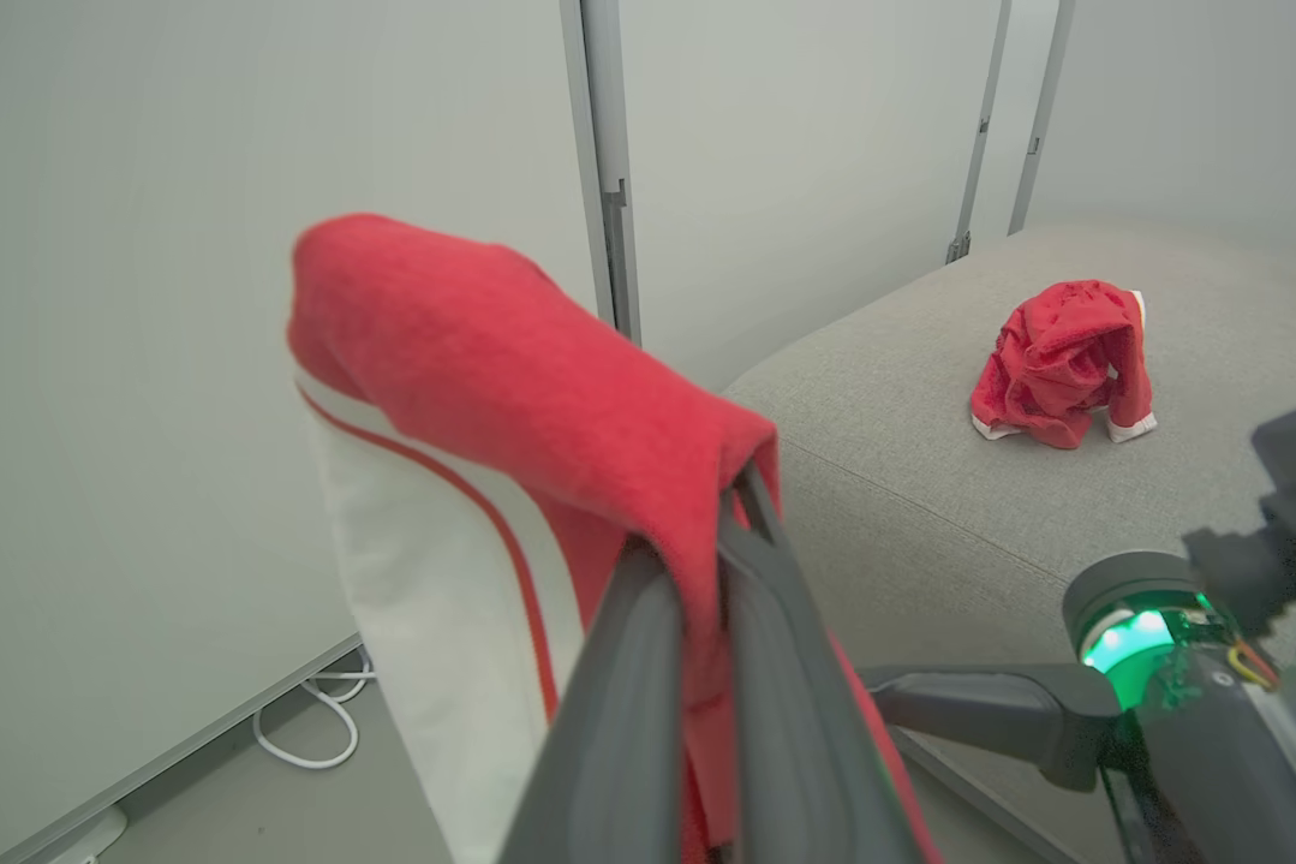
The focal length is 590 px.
In this photo, which way must the red cloth located at (1069, 338) travel vertically to reach the light-grey seat located at (951, 524): up or down?

down

Is the red cloth located at (1069, 338) narrow enough for a parallel gripper with a 20 centimetres stroke? True or false?

true

